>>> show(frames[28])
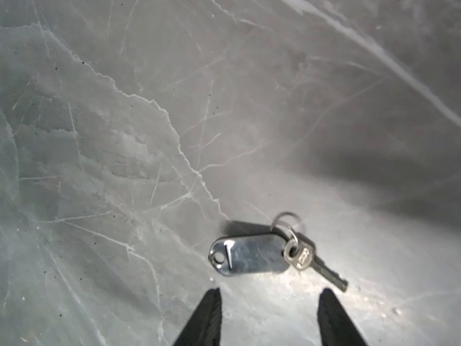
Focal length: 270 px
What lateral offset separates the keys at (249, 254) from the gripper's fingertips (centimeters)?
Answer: Estimate: 0.8 centimetres to the left.
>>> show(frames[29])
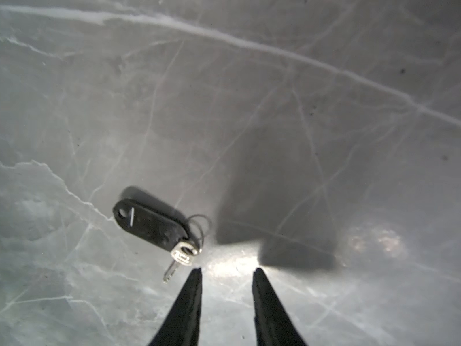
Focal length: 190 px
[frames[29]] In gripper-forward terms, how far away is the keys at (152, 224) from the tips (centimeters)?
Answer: Roughly 2.8 centimetres.
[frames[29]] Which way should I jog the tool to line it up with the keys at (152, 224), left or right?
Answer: Left, as far as I can tell.
